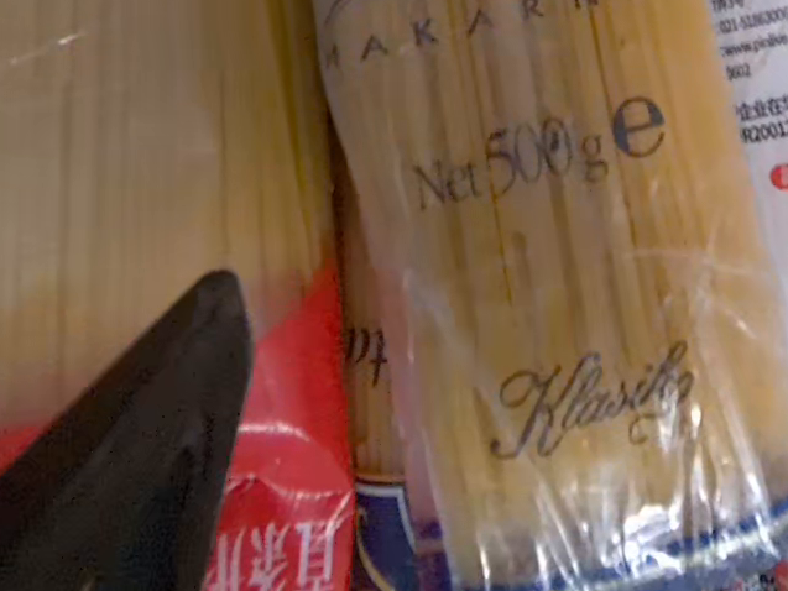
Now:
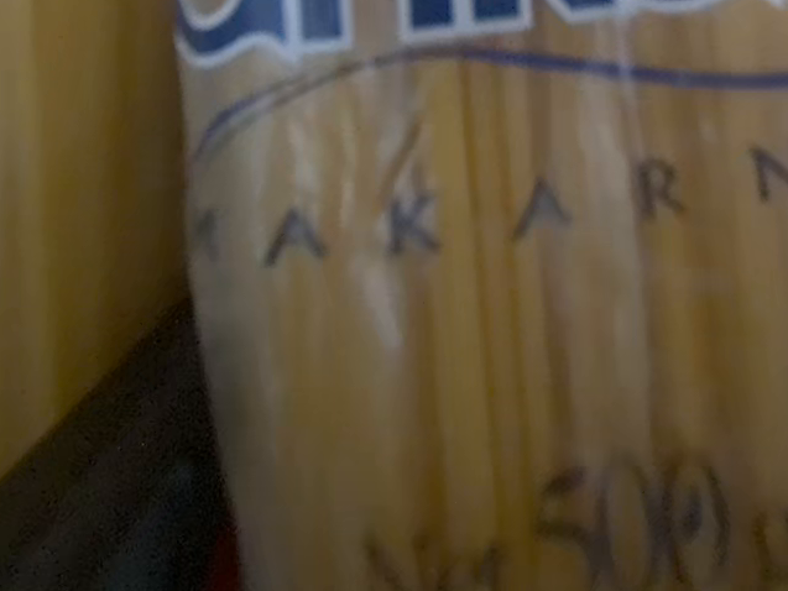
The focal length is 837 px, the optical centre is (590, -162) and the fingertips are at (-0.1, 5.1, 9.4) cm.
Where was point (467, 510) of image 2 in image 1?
[457, 149]
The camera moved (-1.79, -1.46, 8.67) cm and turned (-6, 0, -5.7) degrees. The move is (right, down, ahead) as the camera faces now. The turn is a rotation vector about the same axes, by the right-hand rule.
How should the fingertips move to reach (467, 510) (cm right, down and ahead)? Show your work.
In image 1: (457, 149)
Lens distortion: small
Corrected for the turn = (457, 149) rotated by (6, 0, 5.7) degrees = (436, 39)
Disparity in y = 39 - 510 = -471 px
Pixels from centre = 39 - (-162) = 201 px
Depth = (focal length × move down - pixels from centre × move ahead) / disparity = (837 × (-1.46) - 201 × 8.67) / (-471) = (-1222.02 - 1742.67) / (-471) = -2964.69 / (-471) = 6.3 cm
Right of the camera ≈ -0.9 cm
Down from the camera ≈ 4.7 cm
Offset = (right, down, depth) - fingertips = (-0.9, 4.7, 6.3) - (-0.1, 5.1, 9.4) = (-0.8, -0.4, -3.1) cm
Between the fingers? maybe
